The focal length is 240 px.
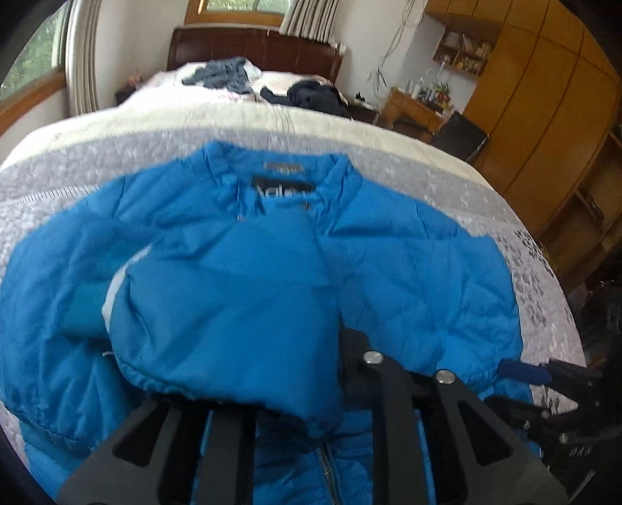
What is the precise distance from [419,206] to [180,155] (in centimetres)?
29.8

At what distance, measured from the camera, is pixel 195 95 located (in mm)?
1186

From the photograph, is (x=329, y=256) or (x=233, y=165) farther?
(x=233, y=165)

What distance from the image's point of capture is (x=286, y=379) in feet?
0.205

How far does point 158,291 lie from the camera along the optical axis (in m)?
0.069

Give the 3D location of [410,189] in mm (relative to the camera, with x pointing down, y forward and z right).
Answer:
(-102, 331, 146)

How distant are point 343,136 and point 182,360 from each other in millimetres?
436

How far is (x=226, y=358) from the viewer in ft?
0.199

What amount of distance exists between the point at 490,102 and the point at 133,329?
2.039 m

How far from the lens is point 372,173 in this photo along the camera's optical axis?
0.326 m

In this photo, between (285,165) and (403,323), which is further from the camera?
(285,165)

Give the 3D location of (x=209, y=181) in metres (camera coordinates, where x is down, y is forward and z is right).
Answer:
(-0.071, 0.201, -0.096)

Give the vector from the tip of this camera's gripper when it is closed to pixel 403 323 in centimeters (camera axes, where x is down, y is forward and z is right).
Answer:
(1.5, 4.0, 7.0)

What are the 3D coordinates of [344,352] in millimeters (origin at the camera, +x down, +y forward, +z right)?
(35, 84, 12)

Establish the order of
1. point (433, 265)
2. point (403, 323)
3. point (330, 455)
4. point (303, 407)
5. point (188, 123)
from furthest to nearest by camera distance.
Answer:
1. point (188, 123)
2. point (433, 265)
3. point (403, 323)
4. point (330, 455)
5. point (303, 407)

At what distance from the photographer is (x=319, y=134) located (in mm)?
372

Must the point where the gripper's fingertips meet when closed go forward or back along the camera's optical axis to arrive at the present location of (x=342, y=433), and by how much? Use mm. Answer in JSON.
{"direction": "back", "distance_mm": 22}

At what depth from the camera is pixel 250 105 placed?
1.360 ft

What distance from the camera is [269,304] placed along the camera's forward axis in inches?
3.22

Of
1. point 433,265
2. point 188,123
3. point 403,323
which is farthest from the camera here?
point 188,123

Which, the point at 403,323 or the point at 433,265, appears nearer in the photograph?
the point at 403,323

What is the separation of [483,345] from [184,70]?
7.927 ft

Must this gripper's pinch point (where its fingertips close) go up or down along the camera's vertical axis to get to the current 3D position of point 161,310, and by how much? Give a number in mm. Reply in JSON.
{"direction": "up", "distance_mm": 18}

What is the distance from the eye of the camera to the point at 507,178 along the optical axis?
1.119 meters

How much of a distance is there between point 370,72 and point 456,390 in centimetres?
290.8

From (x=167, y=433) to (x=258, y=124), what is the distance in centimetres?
40.7

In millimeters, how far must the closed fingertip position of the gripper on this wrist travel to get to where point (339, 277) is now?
58
